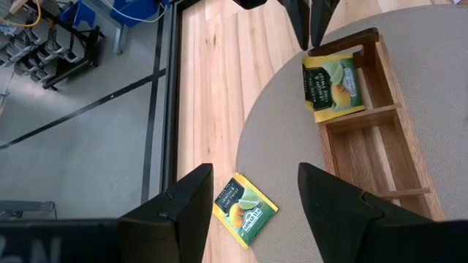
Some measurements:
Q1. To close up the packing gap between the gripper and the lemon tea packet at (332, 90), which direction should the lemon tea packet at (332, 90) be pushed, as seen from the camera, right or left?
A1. left

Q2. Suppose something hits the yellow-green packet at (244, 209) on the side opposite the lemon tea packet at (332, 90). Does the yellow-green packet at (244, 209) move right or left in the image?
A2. right

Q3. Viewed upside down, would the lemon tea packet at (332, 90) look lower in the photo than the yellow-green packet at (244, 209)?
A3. yes

